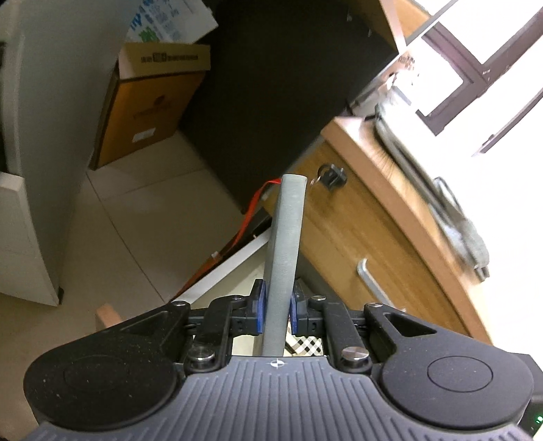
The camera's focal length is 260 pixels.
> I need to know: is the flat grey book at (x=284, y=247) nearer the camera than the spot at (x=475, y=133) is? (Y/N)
Y
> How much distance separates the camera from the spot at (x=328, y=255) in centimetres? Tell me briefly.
It's roughly 33.9 cm from the lens.
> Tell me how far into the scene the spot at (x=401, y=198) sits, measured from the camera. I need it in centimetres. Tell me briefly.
The spot at (x=401, y=198) sits about 26.0 cm away.
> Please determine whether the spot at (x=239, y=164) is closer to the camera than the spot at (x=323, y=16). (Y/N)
N
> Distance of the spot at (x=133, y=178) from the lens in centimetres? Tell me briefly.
72.1 cm from the camera.
